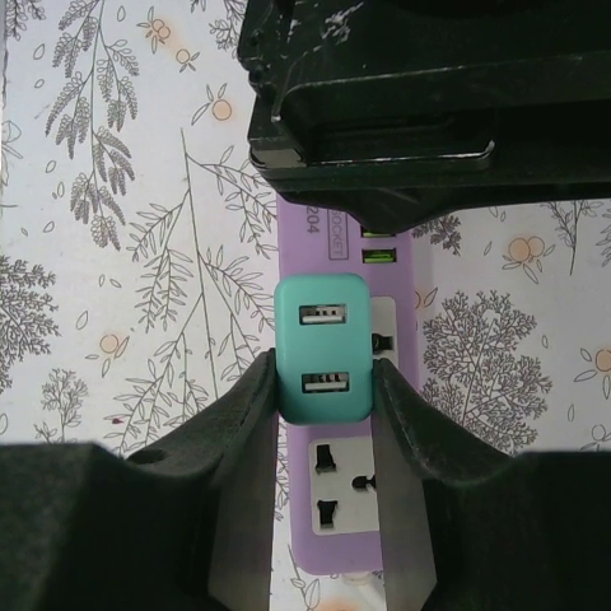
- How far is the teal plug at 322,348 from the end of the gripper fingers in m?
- 0.019 meters
